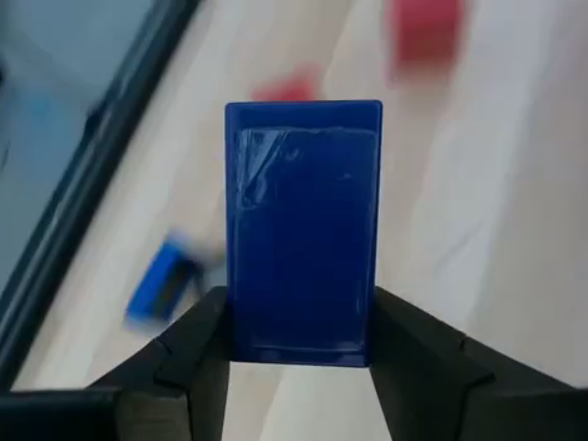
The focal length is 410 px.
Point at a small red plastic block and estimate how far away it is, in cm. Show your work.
Position in the image: (424, 20)
Endpoints: (394, 35), (459, 35)
Apparent size = 459 - 394 = 65 px
Actual size ≈ 4.1 cm
Distance from the camera = focal length · actual size / apparent size = 410 · 4.1 / 65 = 25.9 cm
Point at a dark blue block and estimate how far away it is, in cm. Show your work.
Position in the image: (301, 145)
Endpoints: (304, 103), (304, 362)
Apparent size = 362 - 103 = 259 px
Actual size ≈ 6.0 cm
Distance from the camera = focal length · actual size / apparent size = 410 · 6.0 / 259 = 9.5 cm
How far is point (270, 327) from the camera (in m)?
0.096
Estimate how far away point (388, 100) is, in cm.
29.6
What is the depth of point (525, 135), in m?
0.253
